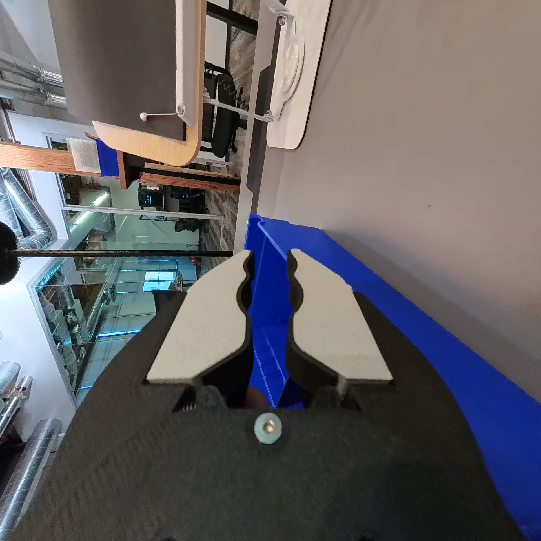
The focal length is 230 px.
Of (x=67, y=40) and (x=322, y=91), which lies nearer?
(x=322, y=91)

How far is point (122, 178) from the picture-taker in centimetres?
144.5

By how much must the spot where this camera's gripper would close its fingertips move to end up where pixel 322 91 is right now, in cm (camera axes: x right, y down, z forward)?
(7.1, -23.3, 16.6)

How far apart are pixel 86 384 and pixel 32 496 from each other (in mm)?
2043

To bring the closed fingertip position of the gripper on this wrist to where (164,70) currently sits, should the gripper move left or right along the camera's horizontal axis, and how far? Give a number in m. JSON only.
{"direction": "left", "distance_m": 0.146}

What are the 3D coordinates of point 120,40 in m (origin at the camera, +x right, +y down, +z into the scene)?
(-0.215, -0.331, 0.326)

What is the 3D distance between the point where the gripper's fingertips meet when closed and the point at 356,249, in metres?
0.152

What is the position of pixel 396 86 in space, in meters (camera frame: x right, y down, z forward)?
(0.115, -0.167, 0.207)

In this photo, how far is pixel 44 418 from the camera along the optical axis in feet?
11.761

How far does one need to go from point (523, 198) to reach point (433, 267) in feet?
0.213

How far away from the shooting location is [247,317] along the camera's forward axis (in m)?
0.085

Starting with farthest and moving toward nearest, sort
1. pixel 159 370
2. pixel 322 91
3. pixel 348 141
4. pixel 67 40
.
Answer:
1. pixel 67 40
2. pixel 322 91
3. pixel 348 141
4. pixel 159 370

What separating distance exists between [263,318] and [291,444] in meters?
0.344

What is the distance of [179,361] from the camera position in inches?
2.62

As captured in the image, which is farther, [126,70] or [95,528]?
[126,70]

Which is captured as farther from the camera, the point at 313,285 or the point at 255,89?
the point at 255,89

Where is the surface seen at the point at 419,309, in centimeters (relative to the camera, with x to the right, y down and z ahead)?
(12.3, 3.2, 18.7)

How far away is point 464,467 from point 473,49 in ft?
0.784

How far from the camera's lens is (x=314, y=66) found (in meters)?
0.317

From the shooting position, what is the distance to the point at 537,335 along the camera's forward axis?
0.423ft

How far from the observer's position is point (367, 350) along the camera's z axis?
0.070 m

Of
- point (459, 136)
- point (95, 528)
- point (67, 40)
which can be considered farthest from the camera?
point (67, 40)

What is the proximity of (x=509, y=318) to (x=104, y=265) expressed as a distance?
601.4cm

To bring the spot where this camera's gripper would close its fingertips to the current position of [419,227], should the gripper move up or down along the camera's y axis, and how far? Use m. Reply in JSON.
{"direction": "up", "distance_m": 0.026}

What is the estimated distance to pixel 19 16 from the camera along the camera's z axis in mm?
2786

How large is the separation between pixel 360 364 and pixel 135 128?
1.550 feet

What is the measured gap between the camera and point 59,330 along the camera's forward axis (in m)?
3.840
